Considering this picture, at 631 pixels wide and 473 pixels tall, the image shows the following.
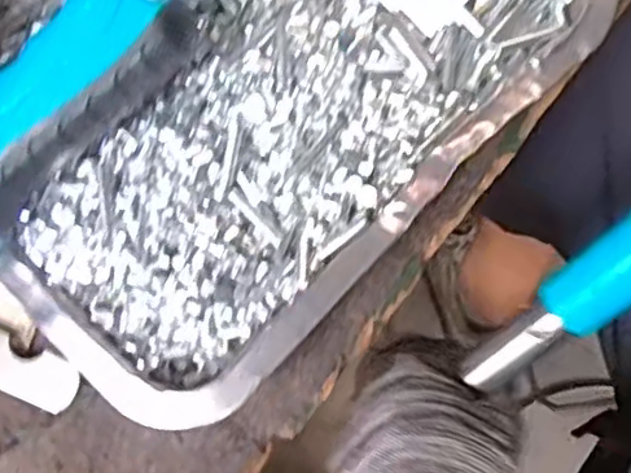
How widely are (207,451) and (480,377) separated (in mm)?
150

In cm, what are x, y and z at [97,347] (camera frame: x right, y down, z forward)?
(-7.8, 4.0, 27.5)

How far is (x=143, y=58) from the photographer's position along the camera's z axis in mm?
258

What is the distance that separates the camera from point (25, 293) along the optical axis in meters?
0.281

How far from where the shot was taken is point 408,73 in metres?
0.299

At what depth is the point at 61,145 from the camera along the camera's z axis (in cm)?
26.4

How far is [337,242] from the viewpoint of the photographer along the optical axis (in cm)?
28.7

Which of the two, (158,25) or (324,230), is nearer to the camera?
(158,25)

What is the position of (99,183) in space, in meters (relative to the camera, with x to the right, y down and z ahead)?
(-0.080, -0.020, 0.287)

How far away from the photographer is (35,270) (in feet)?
0.935

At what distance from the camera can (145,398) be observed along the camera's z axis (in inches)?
10.57

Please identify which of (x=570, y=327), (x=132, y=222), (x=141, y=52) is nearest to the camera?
(x=141, y=52)

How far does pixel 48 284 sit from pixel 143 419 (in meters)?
0.062

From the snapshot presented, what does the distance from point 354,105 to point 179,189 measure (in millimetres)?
73

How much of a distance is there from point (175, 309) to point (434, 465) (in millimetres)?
143

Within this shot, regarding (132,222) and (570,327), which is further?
(570,327)

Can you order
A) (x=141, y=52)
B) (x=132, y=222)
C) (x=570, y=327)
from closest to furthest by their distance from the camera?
(x=141, y=52)
(x=132, y=222)
(x=570, y=327)

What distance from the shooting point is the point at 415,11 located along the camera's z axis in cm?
30.6

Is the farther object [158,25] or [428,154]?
[428,154]

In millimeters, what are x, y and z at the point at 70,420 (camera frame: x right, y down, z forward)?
(-92, 69, 288)

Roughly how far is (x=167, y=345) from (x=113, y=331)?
0.067 feet

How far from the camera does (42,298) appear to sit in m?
0.281

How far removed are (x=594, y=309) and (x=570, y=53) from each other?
0.359ft
